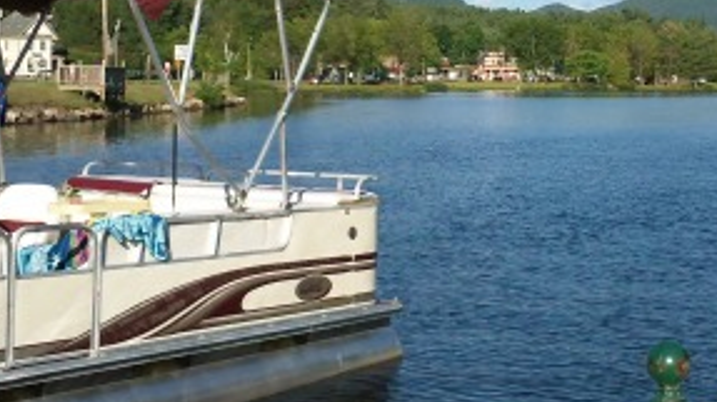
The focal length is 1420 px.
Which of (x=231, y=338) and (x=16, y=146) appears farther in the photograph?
(x=16, y=146)

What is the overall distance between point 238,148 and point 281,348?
1468 inches

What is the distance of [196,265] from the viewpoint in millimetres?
12683

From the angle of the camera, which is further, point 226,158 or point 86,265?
point 226,158

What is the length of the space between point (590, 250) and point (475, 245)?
208 cm

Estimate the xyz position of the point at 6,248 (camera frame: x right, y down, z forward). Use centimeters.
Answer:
(-263, 35, 1101)

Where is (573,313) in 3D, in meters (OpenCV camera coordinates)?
(2.90, 1.52, 19.15)

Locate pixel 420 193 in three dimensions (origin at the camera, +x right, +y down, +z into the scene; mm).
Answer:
(1571, -188, 35725)

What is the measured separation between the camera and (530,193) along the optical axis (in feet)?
120

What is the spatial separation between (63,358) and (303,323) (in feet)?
9.64

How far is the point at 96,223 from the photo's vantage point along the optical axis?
11.7m

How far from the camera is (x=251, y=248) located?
1334 centimetres

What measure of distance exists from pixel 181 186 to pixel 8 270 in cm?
430

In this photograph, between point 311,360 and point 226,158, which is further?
point 226,158

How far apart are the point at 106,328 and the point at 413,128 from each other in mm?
64566

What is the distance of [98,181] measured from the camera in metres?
15.1

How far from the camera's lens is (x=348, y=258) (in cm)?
1435

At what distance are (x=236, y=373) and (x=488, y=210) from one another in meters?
19.3

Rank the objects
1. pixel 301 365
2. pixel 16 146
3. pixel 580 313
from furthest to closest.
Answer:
pixel 16 146
pixel 580 313
pixel 301 365

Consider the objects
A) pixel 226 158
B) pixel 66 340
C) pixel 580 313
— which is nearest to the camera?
pixel 66 340

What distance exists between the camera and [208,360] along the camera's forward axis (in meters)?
12.8

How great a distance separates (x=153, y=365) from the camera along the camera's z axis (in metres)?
12.2

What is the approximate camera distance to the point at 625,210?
106ft
